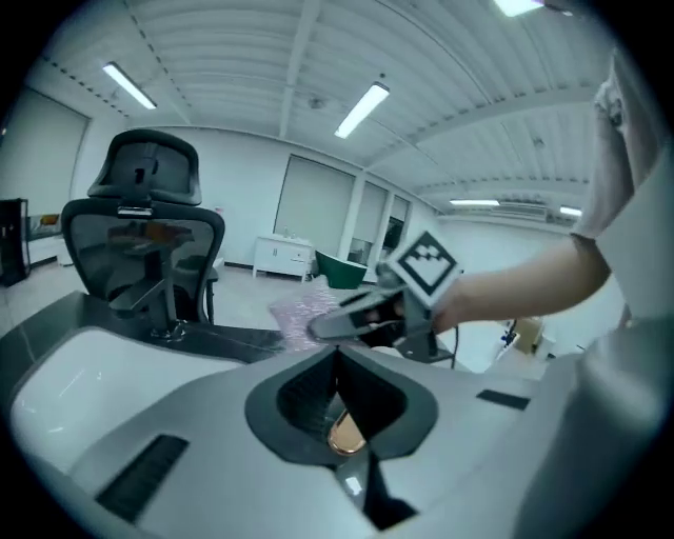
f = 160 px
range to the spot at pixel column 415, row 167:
2.84 m
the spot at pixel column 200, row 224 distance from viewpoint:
0.38 m
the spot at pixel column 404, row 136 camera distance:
1.97 m
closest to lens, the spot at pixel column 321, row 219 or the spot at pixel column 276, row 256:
The spot at pixel column 276, row 256
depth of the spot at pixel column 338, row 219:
3.63 m
